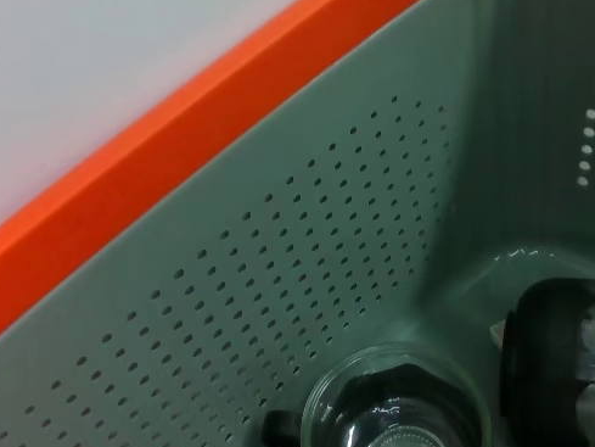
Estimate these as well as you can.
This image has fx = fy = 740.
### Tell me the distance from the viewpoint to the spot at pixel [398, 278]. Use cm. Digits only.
34.4

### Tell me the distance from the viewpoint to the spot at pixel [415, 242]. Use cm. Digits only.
33.7

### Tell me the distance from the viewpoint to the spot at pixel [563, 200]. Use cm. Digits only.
34.2

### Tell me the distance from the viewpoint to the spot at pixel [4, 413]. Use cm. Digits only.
22.5

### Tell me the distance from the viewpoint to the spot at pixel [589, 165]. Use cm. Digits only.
31.8

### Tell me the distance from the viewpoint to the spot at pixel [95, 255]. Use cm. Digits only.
21.9

